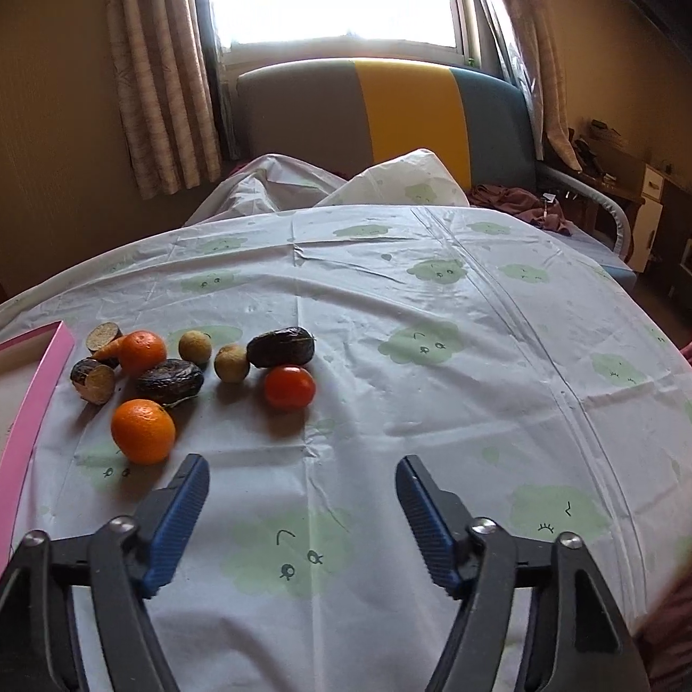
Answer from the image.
If you stood behind the camera looking the way it points, which hand would be on the side of the orange @ (142, 426): right or left?
a. left b. right
a
If a robot told to pick up whichever of the orange @ (142, 426) or the red tomato @ (290, 387) is on the left grabbed the wrong one, which did it grab?
a. the orange b. the red tomato
b
